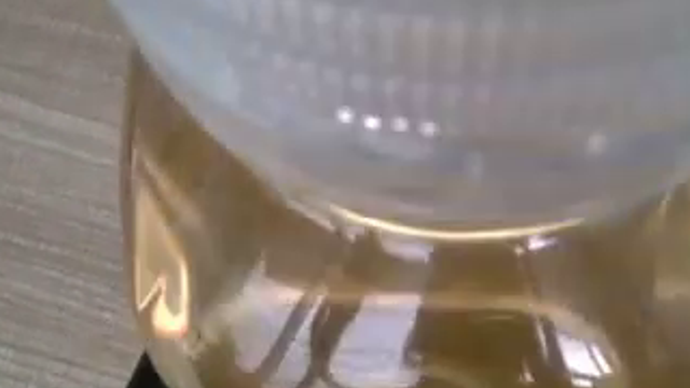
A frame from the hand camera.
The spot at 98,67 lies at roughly 21.5 cm from the camera.
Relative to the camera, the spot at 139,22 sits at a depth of 21.9 cm.
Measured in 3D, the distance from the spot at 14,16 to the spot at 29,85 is 2.5 cm.
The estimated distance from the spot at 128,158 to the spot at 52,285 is 4.1 cm.
